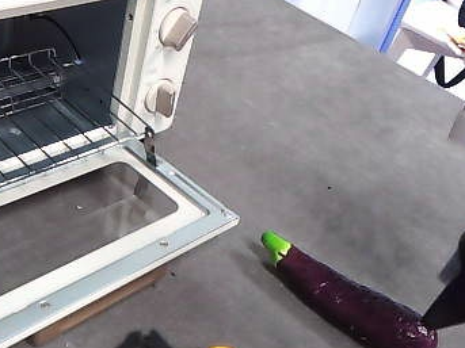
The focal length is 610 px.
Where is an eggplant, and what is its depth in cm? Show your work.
Position in the image: (384, 325)
Opposite edges: (331, 323), (354, 281)
Apparent size = √((354 − 331)² + (323 − 281)²) = 48 px
True size ≈ 4.2 cm
Depth = focal length × true size / apparent size = 610 × 4.2 / 48 = 53.4 cm
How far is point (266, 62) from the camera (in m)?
0.893
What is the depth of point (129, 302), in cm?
52.6
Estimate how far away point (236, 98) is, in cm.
80.7
